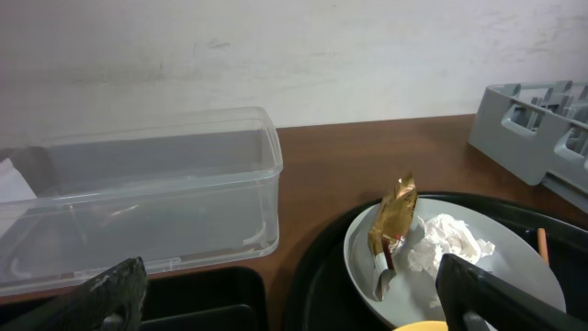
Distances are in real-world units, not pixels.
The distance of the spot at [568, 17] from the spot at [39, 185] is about 98.0 centimeters.
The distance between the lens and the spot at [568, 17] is 59.8 centimeters.
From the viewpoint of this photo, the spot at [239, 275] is 26.0 centimeters away.
